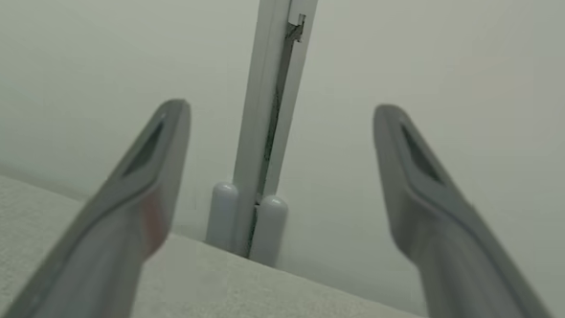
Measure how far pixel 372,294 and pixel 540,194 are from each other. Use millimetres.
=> 268
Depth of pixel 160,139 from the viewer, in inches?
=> 3.7
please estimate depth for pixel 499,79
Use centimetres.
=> 49.9
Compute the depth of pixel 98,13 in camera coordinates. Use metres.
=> 0.589
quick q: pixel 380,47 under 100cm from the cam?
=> yep
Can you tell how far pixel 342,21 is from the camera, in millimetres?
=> 514
